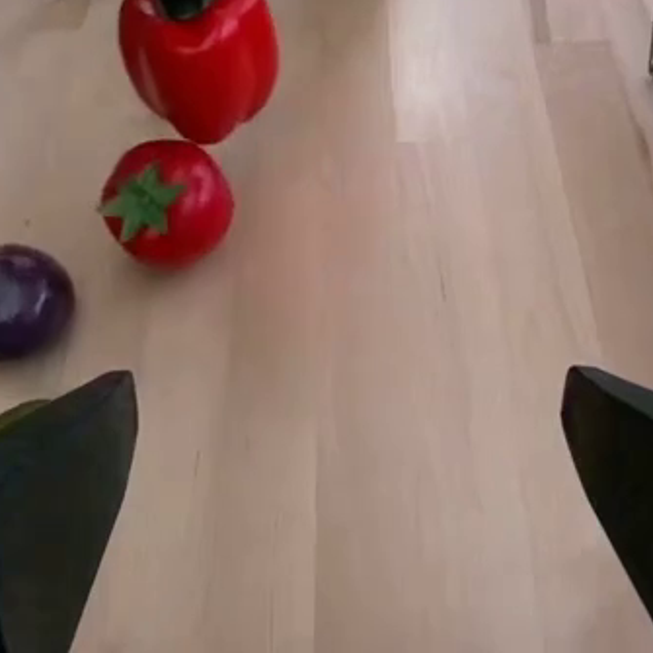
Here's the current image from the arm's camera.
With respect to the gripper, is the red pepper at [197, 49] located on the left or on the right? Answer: Left
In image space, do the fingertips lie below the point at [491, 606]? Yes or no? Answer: No
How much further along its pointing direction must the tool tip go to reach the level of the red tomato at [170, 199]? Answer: Approx. 23.0 centimetres
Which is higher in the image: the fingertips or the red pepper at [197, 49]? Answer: The red pepper at [197, 49]
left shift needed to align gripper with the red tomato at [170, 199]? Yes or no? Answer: Yes
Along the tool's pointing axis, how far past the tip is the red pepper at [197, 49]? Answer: Approx. 22.2 centimetres
